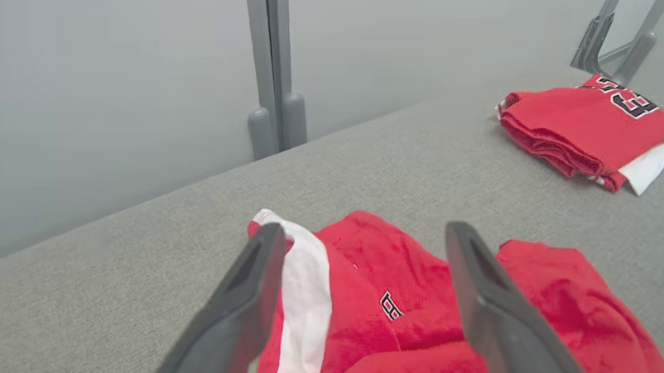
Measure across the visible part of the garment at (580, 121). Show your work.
True size ≈ 16.1 cm
Edge pixels: (533, 92), (660, 170)
Size in the image = √((660 - 533)² + (170 - 92)²) = 149 px
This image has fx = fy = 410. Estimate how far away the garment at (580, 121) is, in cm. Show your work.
Distance = focal length · true size / size in the image = 410 · 16.1 / 149 = 44.3 cm
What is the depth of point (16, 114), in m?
0.469
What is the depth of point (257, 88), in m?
0.658
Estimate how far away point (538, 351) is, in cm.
6.7
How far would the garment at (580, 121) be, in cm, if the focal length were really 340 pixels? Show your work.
Distance = focal length · true size / size in the image = 340 · 16.1 / 149 = 36.7 cm
